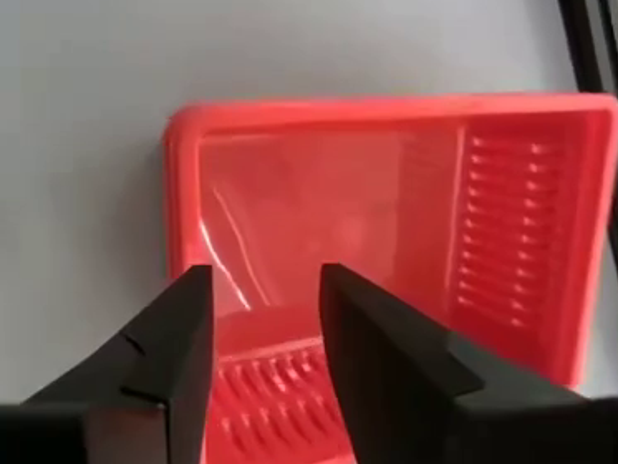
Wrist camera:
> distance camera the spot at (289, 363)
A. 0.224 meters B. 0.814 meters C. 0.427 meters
A
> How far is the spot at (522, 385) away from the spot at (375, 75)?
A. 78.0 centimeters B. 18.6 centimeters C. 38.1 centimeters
B
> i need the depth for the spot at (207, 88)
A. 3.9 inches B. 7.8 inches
B
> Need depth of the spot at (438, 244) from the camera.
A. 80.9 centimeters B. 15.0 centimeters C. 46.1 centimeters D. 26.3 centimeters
D
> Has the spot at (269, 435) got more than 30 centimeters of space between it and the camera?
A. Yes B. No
B
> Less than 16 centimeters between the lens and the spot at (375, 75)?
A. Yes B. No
B
